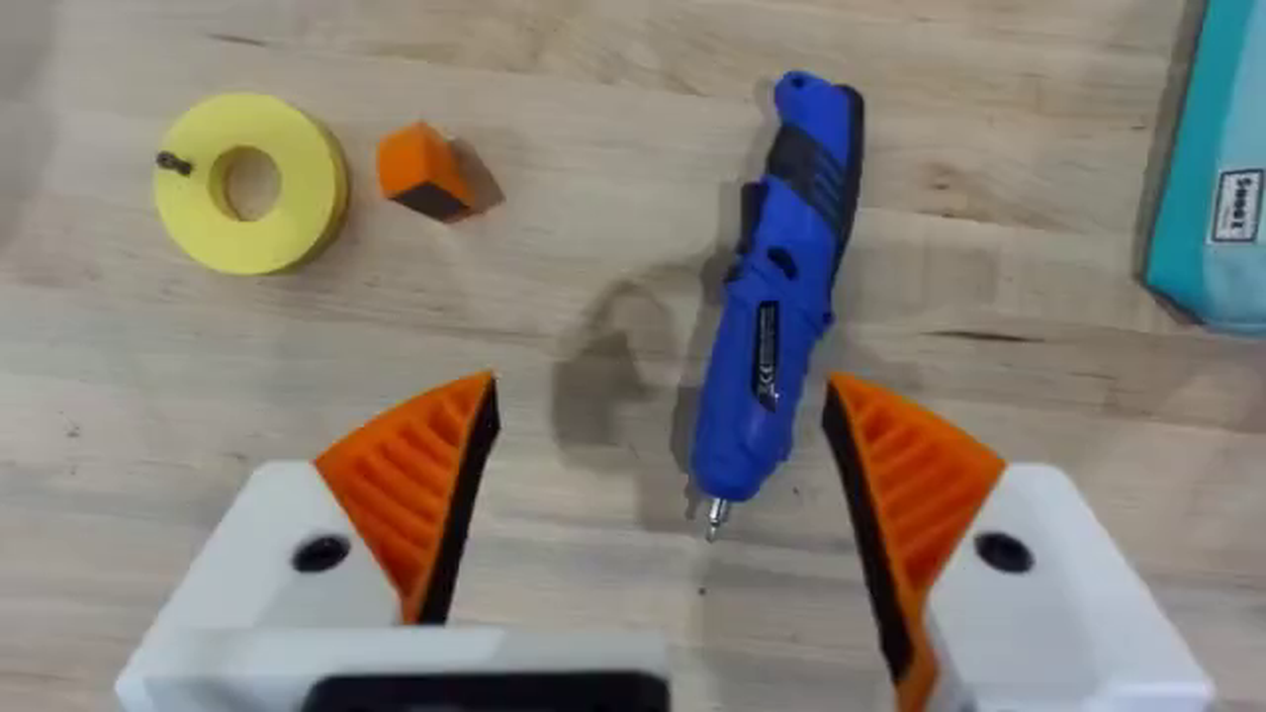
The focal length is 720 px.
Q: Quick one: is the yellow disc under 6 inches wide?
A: yes
